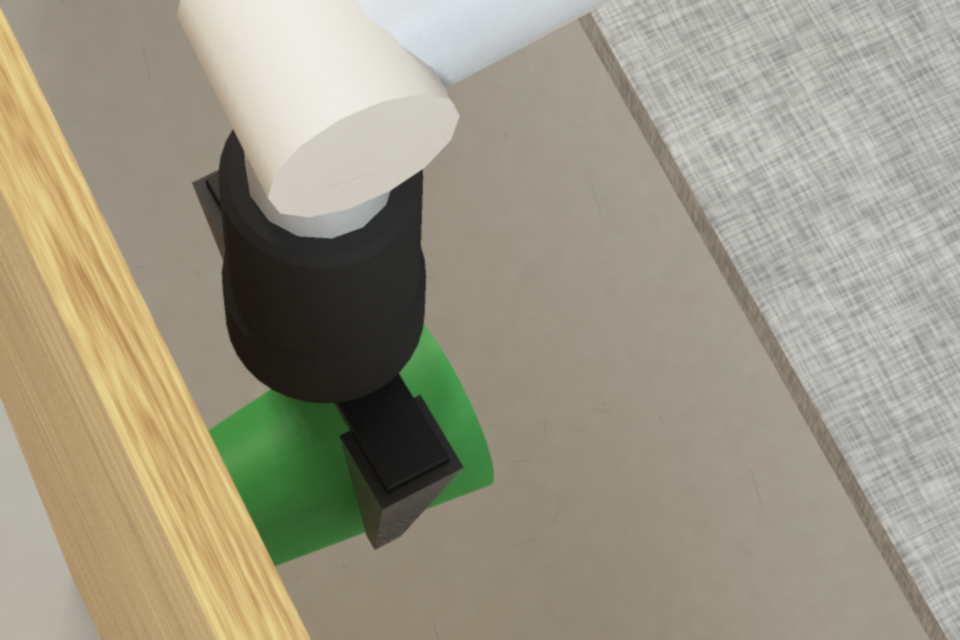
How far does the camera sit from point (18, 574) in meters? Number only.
2.16

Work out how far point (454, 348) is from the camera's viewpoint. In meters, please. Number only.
2.22

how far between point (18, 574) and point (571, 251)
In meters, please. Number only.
0.43

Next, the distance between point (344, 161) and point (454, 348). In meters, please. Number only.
1.28

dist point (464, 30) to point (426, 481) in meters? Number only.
0.22

